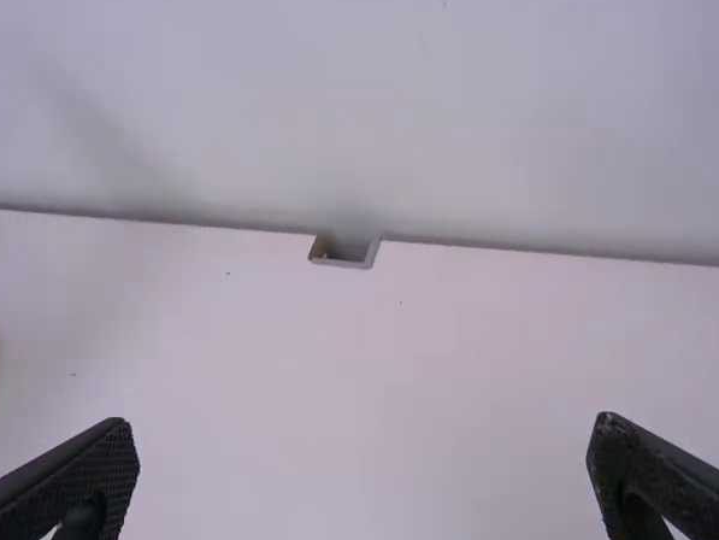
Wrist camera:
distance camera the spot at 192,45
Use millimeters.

331 millimetres

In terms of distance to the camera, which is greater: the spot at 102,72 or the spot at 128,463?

The spot at 102,72

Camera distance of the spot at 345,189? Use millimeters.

419 millimetres

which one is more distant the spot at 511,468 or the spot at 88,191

The spot at 88,191

